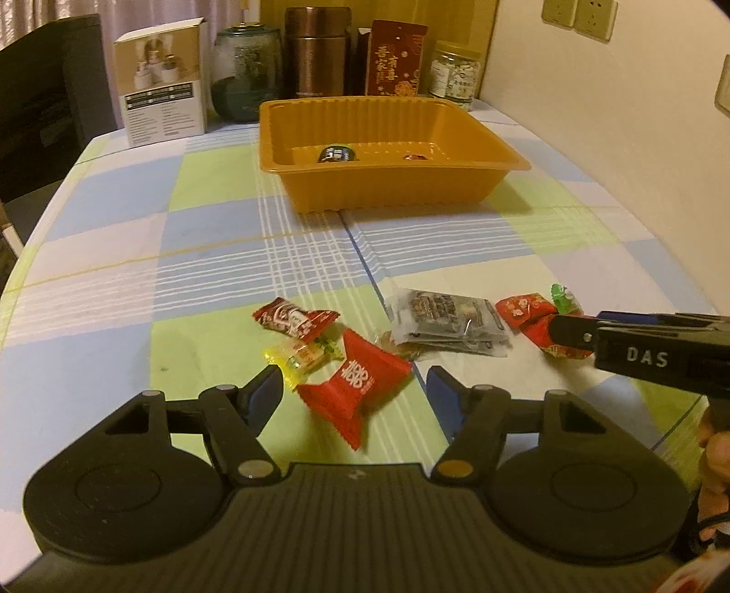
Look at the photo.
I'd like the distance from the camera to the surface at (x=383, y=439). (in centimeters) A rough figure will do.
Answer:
18
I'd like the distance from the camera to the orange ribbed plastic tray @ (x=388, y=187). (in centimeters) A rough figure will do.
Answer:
31
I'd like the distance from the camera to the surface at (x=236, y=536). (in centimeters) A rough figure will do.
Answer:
4
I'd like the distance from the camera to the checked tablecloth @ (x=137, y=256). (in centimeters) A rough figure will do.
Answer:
27
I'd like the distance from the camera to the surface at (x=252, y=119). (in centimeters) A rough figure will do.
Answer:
48
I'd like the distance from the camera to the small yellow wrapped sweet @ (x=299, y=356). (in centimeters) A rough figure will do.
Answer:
21
